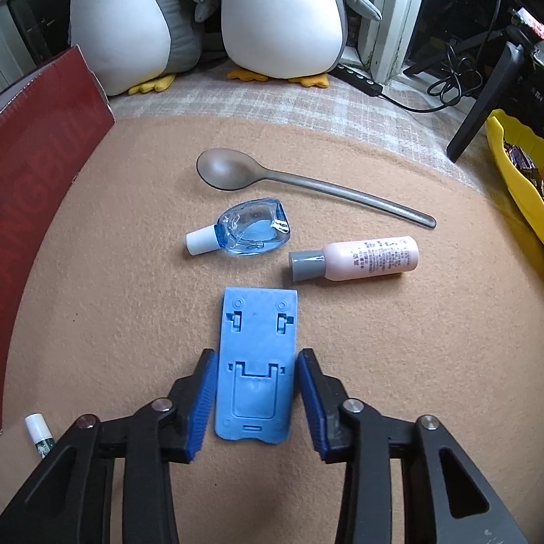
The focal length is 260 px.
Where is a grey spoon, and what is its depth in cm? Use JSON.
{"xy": [224, 168], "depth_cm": 15.0}
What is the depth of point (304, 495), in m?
0.104
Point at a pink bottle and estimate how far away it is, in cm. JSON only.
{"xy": [338, 261], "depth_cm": 12.3}
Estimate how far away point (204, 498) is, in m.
0.104
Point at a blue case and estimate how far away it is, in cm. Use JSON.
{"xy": [259, 322], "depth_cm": 12.5}
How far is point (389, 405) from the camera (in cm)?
11.7
